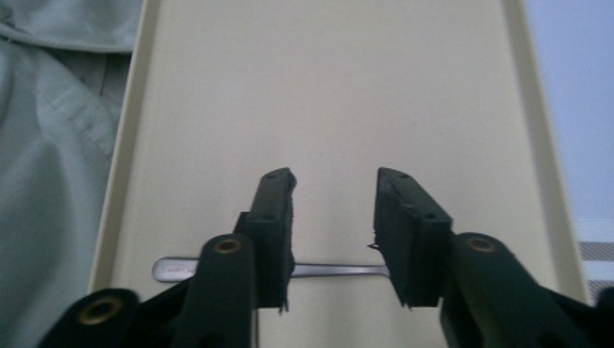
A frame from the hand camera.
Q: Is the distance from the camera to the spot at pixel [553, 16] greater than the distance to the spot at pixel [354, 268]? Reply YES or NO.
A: YES.
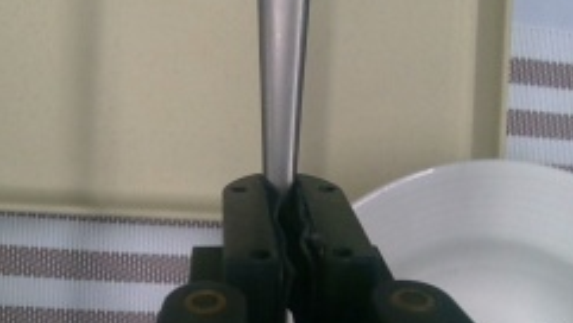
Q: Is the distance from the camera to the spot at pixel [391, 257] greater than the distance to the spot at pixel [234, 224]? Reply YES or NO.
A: YES.
